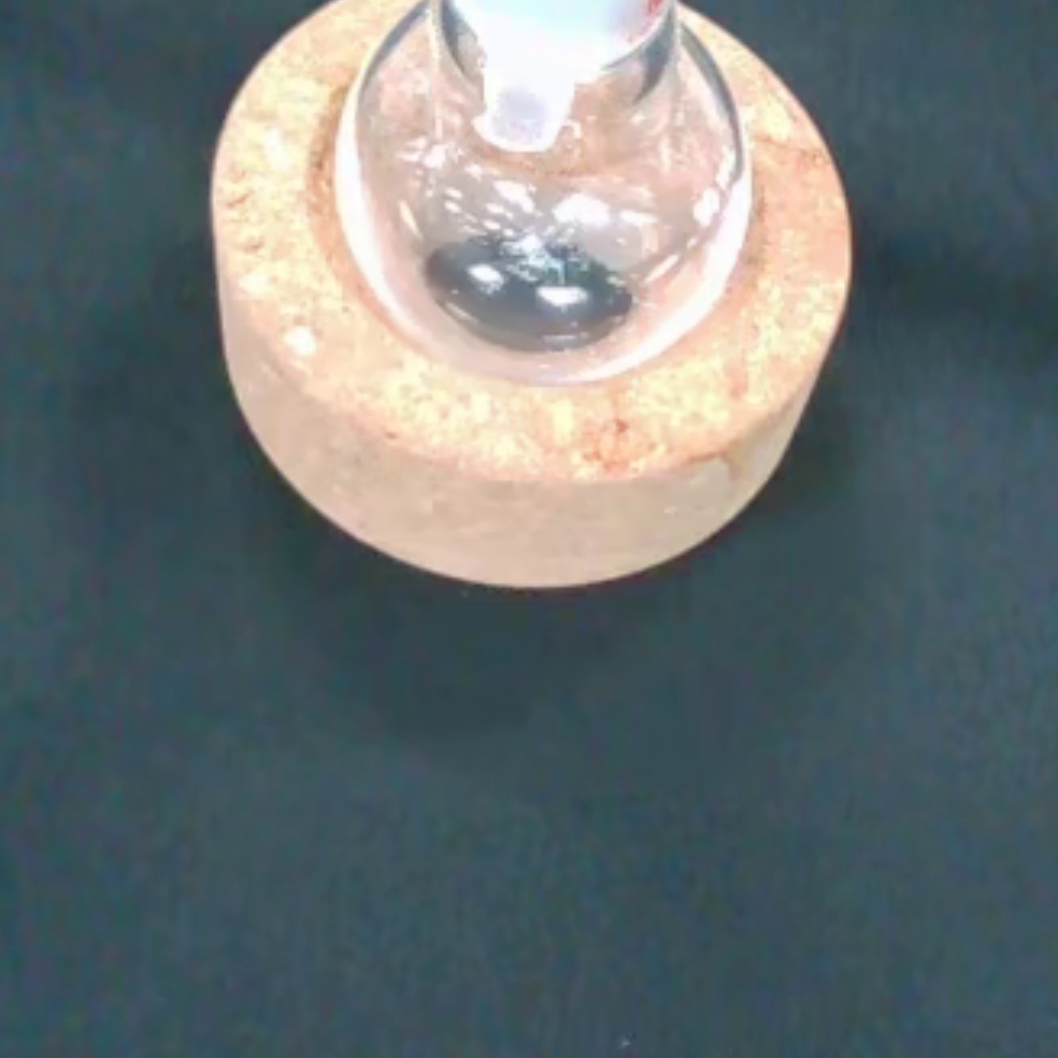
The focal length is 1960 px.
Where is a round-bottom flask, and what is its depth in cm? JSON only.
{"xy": [543, 240], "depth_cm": 22.9}
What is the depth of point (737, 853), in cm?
24.0
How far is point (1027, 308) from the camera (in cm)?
28.9
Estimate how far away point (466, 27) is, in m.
0.212
